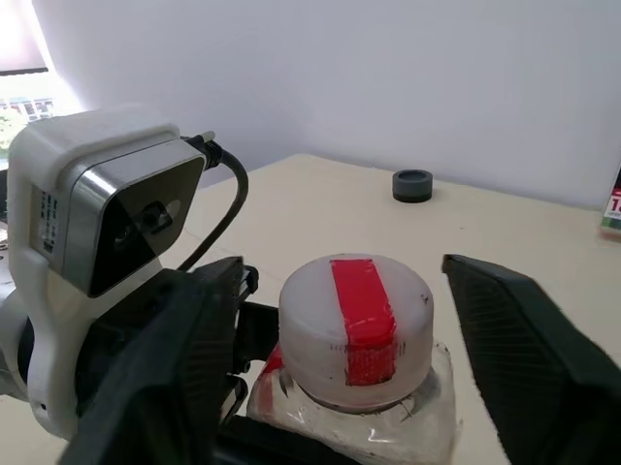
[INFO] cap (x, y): (356,325)
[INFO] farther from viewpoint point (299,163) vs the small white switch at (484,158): Small white switch not found
